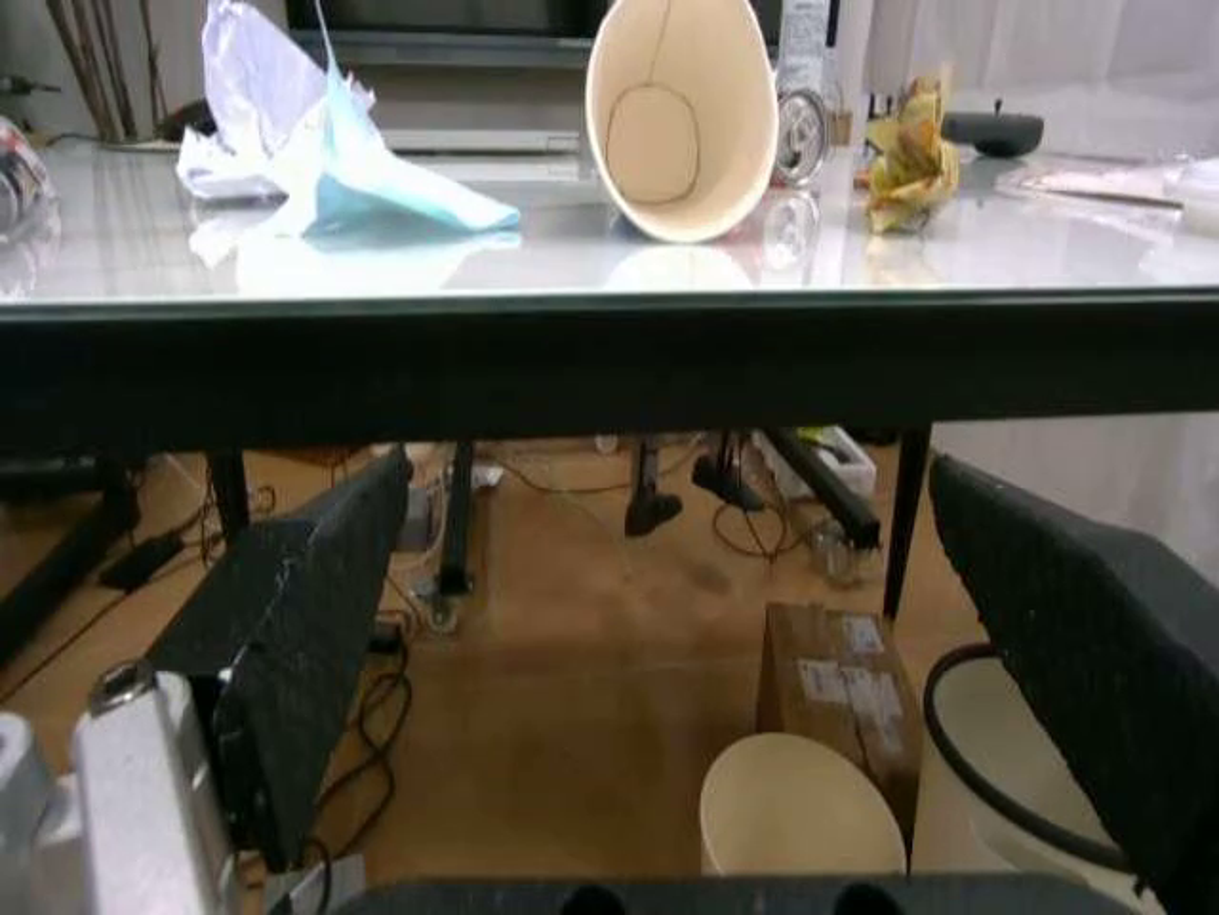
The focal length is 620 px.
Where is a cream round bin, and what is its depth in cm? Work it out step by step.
Position in the image: (785, 809)
Edges: (701, 804), (886, 804)
Size in pixels = 886 - 701 = 185 px
Actual size ≈ 21.7 cm
Depth = focal length × actual size / size in pixels = 620 × 21.7 / 185 = 72.7 cm
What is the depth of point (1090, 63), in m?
1.42
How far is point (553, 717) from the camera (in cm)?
116.1
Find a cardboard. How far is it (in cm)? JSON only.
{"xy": [835, 687], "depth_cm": 93.2}
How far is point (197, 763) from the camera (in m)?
0.07
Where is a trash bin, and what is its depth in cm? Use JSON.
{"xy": [1004, 805], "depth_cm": 49.7}
